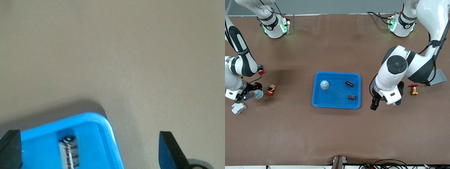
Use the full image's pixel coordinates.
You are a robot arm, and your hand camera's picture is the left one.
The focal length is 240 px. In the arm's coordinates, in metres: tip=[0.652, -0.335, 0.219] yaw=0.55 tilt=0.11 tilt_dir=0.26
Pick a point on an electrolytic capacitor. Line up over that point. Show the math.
Electrolytic capacitor: at (68, 152)
Spot straight below the gripper: (84, 77)
Error right in the picture ≈ -0.031 m
Error up in the picture ≈ -0.115 m
Picture right, in the arm's axes = (cos(yaw), sin(yaw)) = (cos(0.55), sin(0.55)) = (0.853, 0.523)
Picture up, in the arm's axes = (-sin(yaw), cos(yaw)) = (-0.523, 0.853)
Move = error right × picture right + error up × picture up = -0.031 × (0.853, 0.523) + (-0.115) × (-0.523, 0.853) = (0.034, -0.114) m
Goal = tip + move = (0.652, -0.335) + (0.034, -0.114) = (0.686, -0.449) m
Distance to move = √(0.034² + (-0.114)²) = 0.119 m
Lined up already (within 0.02 m)? 0.119 ≥ 0.02, so no
